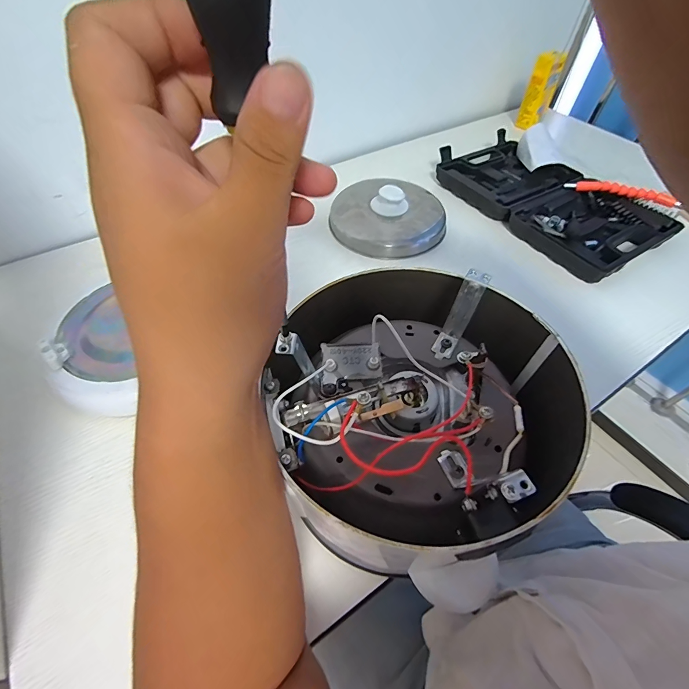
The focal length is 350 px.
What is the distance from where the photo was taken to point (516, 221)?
1.819 feet

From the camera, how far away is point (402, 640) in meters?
0.394

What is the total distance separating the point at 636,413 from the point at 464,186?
1037 millimetres

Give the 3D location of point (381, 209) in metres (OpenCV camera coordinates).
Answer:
(0.059, -0.215, 0.562)

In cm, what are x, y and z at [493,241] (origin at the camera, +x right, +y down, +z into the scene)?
(24.2, -16.9, 57.7)

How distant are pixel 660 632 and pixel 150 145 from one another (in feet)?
1.020

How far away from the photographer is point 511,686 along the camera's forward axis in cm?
19.5

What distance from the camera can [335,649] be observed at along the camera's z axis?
392mm

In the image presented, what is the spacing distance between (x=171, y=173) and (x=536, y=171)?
2.433ft

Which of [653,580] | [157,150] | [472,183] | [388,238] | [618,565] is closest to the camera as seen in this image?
[157,150]

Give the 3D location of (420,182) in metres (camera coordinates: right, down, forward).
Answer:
(0.148, -0.315, 0.686)

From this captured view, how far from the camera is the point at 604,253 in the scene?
0.514 metres

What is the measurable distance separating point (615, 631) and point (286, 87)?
30.1cm

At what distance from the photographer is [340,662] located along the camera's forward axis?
38.5 cm

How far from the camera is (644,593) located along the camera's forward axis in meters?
0.197

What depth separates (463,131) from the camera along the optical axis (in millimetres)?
774

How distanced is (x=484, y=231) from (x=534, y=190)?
159 mm

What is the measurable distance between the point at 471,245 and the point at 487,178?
173mm

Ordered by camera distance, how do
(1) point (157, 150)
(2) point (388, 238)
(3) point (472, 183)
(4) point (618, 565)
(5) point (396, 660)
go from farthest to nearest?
(3) point (472, 183)
(2) point (388, 238)
(5) point (396, 660)
(4) point (618, 565)
(1) point (157, 150)

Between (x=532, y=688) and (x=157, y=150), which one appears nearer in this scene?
(x=157, y=150)

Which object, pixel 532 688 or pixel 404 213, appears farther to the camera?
pixel 404 213

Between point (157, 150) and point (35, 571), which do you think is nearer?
point (157, 150)

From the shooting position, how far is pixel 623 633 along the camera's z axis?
194mm
